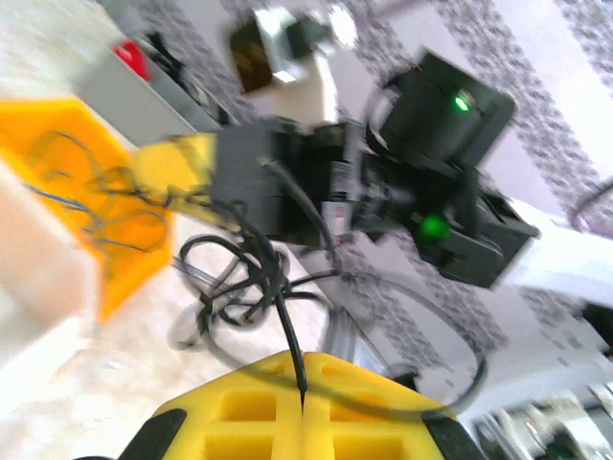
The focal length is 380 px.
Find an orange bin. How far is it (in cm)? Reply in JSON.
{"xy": [50, 162], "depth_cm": 36.3}
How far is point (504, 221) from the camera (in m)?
0.275
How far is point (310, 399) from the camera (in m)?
0.068
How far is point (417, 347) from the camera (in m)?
0.786
